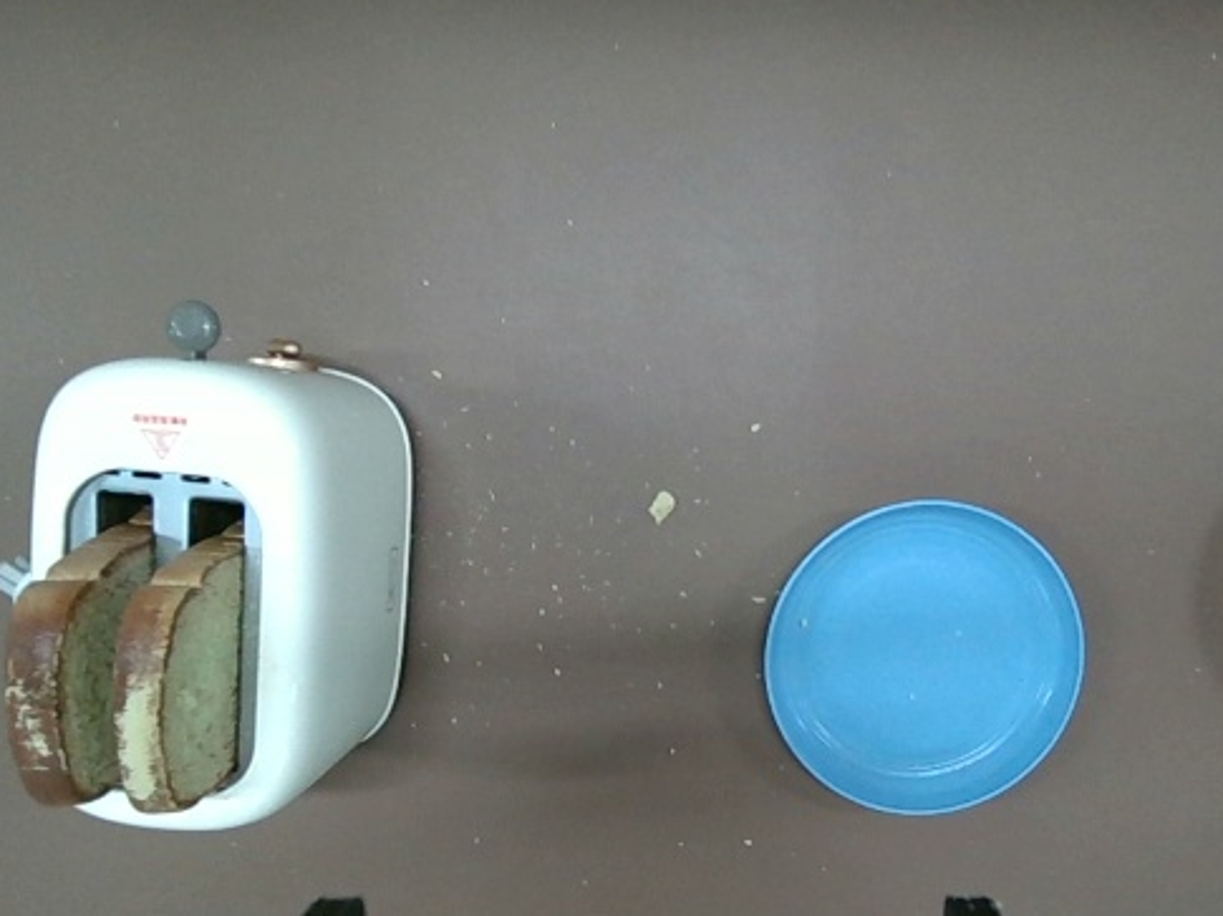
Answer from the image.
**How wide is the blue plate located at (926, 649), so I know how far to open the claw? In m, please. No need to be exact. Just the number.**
0.20

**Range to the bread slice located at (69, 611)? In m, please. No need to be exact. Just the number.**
0.38

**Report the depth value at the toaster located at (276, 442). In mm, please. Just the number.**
440

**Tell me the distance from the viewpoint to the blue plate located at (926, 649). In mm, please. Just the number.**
618

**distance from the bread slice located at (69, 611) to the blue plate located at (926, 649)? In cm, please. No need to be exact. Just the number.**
46

